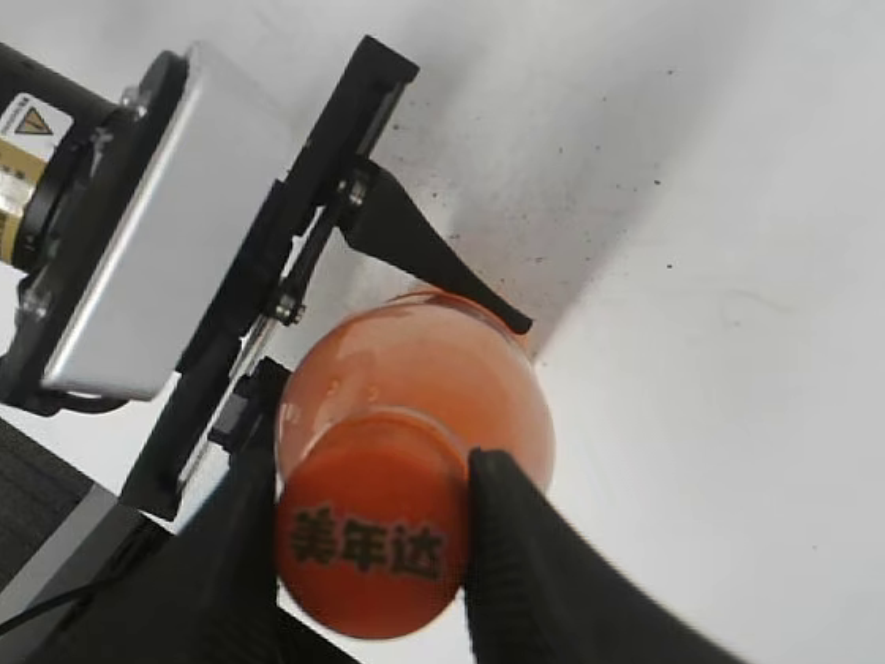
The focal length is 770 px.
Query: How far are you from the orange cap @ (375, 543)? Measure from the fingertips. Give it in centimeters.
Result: 1.2 cm
